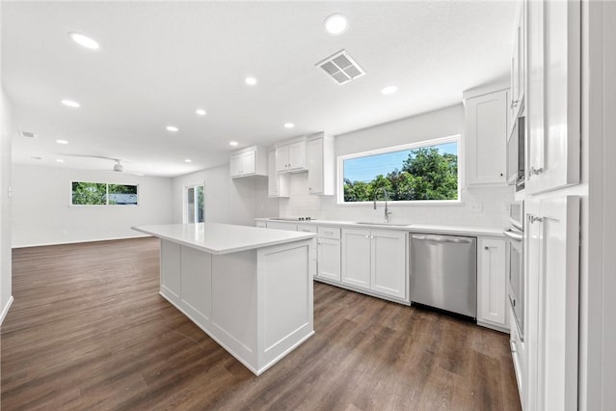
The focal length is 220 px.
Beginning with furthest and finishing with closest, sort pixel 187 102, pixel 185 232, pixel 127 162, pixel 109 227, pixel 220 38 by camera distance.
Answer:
pixel 109 227 > pixel 127 162 > pixel 187 102 > pixel 185 232 > pixel 220 38

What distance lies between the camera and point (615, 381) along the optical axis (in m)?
0.42

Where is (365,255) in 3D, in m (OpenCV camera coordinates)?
(0.75, 0.64, 2.89)

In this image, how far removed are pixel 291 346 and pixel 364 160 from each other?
2.90m

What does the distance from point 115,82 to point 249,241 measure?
2209 mm

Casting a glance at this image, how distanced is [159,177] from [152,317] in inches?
329

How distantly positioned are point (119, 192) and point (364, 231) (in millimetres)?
9259

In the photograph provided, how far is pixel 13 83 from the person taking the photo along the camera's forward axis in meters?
2.25

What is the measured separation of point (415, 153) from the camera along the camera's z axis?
3.20 meters

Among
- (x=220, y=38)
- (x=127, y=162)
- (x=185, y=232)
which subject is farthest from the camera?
(x=127, y=162)

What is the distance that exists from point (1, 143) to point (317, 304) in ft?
12.1

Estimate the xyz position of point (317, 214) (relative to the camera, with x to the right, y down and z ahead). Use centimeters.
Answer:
(18, 17, 425)

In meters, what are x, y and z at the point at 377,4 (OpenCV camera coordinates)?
(0.43, -1.25, 1.39)

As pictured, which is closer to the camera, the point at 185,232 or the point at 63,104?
the point at 185,232

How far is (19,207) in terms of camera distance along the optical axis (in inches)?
256

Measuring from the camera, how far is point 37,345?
189 cm

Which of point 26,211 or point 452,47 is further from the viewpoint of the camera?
point 26,211

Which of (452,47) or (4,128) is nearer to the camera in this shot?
(452,47)

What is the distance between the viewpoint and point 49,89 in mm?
2369

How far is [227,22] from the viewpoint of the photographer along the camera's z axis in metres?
1.53

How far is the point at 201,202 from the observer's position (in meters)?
8.06

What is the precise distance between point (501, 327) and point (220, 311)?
2548 millimetres

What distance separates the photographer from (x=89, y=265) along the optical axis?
452 centimetres
